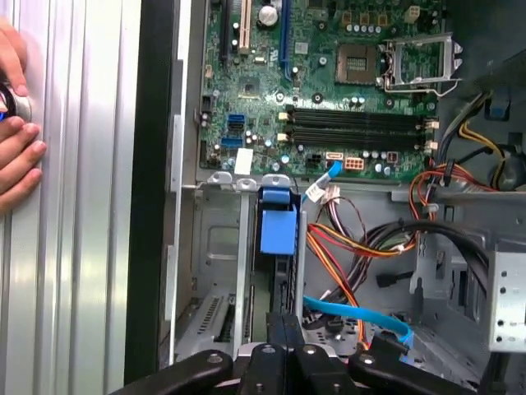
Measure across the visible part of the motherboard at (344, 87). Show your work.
Actual span ≈ 23.1 cm
Edge pixels: (204, 81), (431, 91)
Apparent span = √((431 - 204)² + (91 - 81)²) = 227 px
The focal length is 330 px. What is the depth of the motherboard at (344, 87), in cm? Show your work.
Distance = focal length × actual span / apparent span = 330 × 23.1 / 227 = 33.6 cm
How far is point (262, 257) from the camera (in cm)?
20.4
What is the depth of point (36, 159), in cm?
35.4
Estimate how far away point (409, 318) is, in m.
0.350
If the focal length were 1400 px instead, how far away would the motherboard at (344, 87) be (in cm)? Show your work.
Distance = focal length × actual span / apparent span = 1400 × 23.1 / 227 = 142.5 cm
